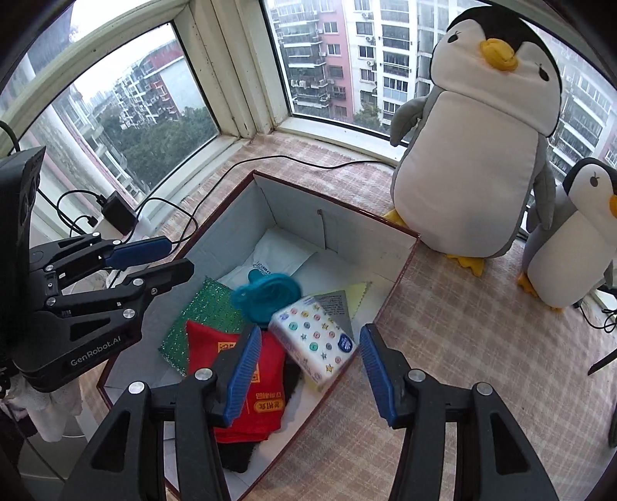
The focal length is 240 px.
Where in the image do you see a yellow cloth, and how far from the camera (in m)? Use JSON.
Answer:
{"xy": [357, 295], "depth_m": 0.266}

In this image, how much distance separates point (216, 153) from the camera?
43.0 centimetres

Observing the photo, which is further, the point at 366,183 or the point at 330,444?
the point at 366,183

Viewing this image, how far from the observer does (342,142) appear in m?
0.38

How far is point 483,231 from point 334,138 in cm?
30.4

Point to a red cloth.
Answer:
(247, 389)

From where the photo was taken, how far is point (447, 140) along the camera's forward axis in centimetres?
17.0

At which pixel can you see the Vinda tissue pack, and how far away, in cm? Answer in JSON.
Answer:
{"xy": [314, 337], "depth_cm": 21.2}

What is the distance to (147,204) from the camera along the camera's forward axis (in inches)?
14.78

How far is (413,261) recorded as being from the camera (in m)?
0.28

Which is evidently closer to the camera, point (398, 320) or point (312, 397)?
point (312, 397)

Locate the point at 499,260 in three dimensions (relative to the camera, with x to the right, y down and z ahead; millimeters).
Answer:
(265, -10, 255)

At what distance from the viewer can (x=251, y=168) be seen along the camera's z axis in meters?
0.41

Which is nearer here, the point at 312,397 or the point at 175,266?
the point at 175,266

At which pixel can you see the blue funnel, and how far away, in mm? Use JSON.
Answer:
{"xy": [266, 295], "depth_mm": 223}

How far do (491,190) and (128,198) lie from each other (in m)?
0.55

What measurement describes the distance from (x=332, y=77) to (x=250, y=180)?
26.5cm

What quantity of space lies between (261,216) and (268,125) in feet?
0.92

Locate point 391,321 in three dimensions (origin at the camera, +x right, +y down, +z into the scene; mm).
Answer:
(92, 61, 250)

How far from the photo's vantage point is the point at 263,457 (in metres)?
0.20

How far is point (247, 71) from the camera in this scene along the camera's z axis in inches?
12.43
